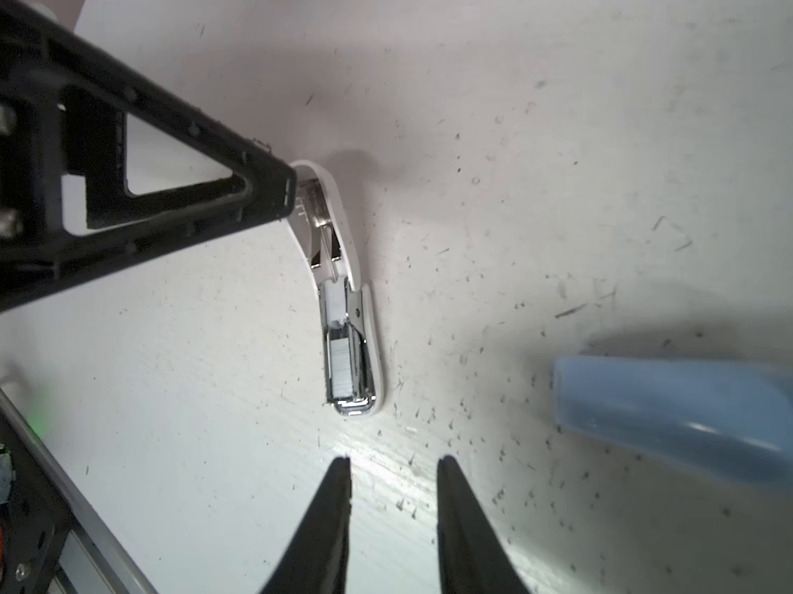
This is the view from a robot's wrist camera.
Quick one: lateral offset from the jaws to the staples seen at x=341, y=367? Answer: left by 2.1 cm
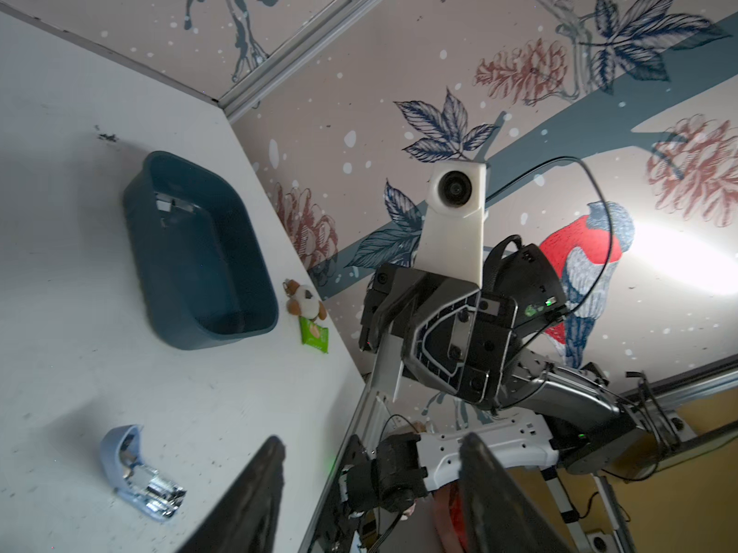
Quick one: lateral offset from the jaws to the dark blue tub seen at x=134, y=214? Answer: left by 27.5 cm
